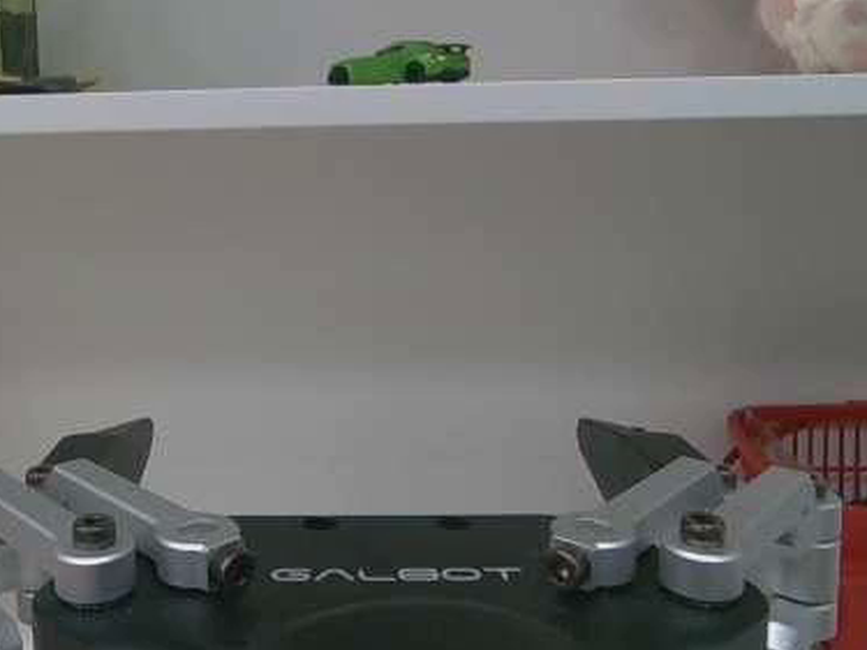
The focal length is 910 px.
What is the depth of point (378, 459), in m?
0.681
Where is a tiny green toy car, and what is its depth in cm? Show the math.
Pixel: (412, 63)
Endpoints: (333, 65), (469, 61)
Span in the image = √((469 - 333)² + (65 - 61)²) = 136 px
True span ≈ 7.6 cm
Depth = focal length · true span / span in the image = 910 · 7.6 / 136 = 50.9 cm
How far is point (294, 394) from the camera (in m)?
0.679
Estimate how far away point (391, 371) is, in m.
0.671
